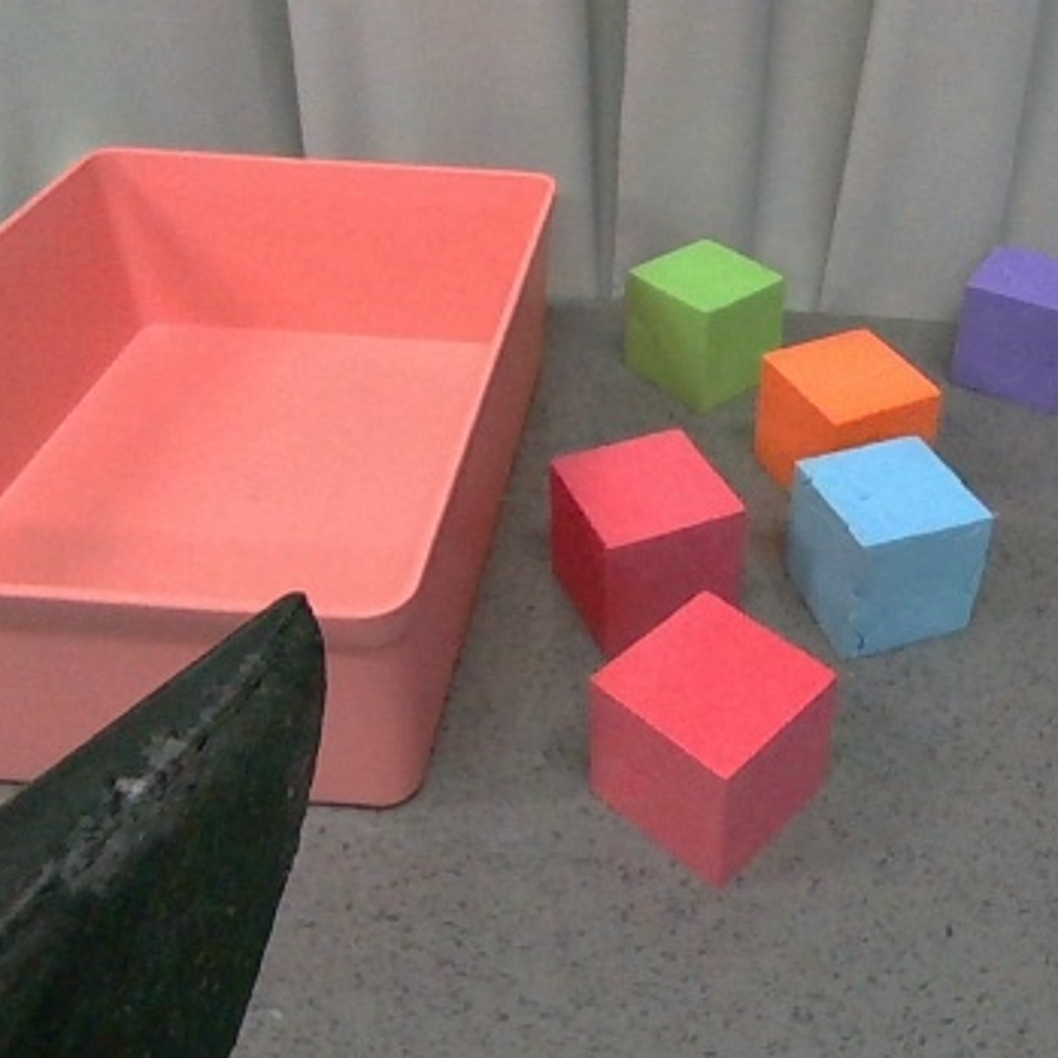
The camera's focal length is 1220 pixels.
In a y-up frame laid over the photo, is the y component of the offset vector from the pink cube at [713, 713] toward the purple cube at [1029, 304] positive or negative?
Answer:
positive
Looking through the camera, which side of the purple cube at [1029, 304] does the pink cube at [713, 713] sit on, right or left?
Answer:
left
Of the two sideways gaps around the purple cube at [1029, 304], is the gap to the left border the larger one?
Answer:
yes
